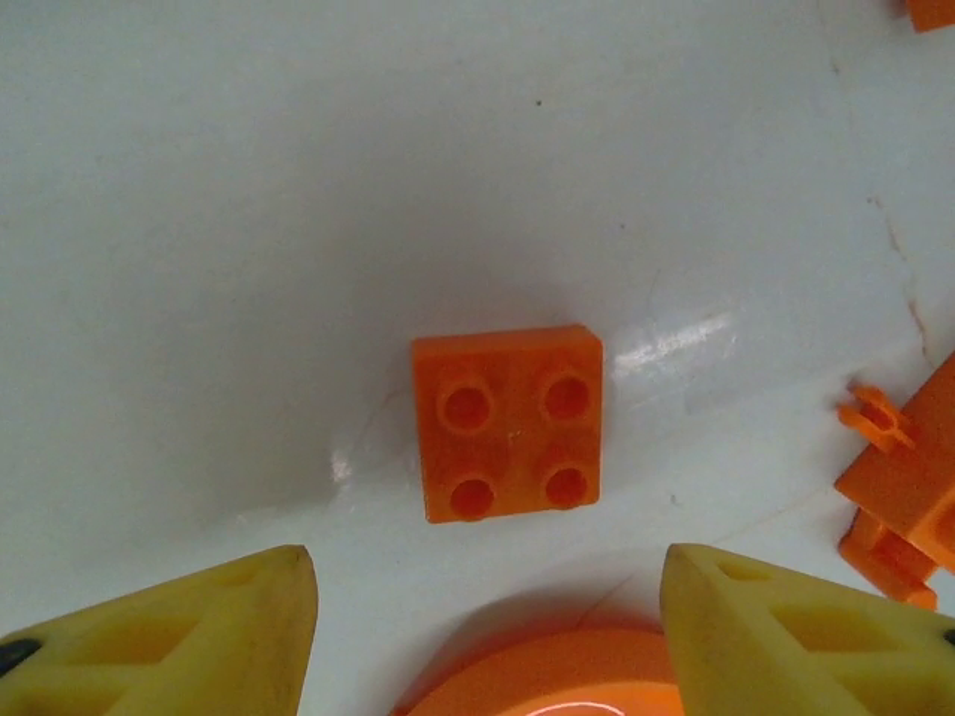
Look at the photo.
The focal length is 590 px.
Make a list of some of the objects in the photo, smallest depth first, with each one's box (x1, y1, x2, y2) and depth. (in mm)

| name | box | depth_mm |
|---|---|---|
| orange toy building block | [412, 325, 603, 524] | 97 |
| orange plastic toy part | [395, 628, 683, 716] | 113 |
| orange toy building block | [836, 355, 955, 609] | 113 |

